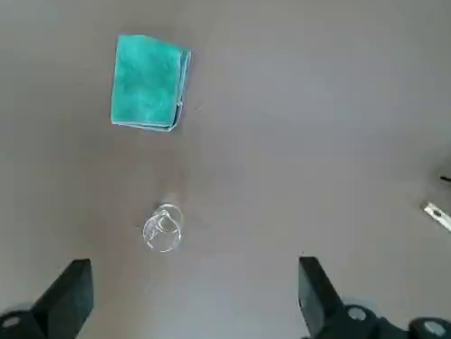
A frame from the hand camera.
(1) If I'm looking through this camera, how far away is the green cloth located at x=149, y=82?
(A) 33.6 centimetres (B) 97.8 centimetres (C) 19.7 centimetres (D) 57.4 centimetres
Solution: D
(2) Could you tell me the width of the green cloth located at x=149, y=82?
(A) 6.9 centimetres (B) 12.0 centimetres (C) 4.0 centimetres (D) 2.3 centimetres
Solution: B
